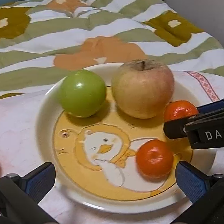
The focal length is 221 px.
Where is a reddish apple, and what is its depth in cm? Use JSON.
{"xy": [142, 91], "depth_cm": 22.7}
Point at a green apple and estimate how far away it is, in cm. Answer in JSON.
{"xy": [82, 92], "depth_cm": 24.0}
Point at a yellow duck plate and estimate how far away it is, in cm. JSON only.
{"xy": [48, 110], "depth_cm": 24.8}
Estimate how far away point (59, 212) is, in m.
0.19
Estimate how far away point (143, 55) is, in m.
0.67
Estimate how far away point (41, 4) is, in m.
0.96
